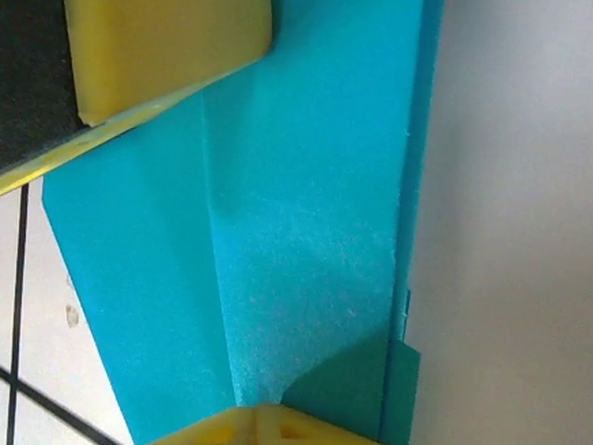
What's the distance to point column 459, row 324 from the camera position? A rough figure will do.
77 millimeters
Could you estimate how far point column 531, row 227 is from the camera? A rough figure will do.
72 millimeters
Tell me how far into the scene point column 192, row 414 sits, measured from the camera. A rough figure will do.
103 millimeters
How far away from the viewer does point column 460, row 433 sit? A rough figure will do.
77 millimeters
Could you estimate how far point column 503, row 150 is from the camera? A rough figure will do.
74 millimeters
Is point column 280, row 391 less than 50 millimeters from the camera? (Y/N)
N
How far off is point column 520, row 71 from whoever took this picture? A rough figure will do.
73 millimeters
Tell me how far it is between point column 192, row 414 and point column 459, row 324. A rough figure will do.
55 millimeters
